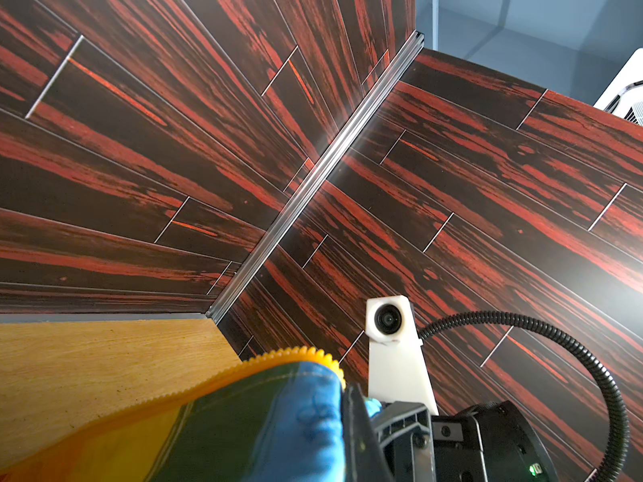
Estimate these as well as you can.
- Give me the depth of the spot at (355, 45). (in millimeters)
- 624 mm
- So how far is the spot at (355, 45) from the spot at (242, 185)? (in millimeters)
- 397 mm
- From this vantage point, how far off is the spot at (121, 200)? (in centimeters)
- 45.5 cm
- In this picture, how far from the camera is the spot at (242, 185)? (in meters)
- 0.621 m
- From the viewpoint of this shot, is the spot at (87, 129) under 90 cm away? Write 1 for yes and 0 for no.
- 1
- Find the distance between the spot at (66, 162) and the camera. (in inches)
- 14.9 in
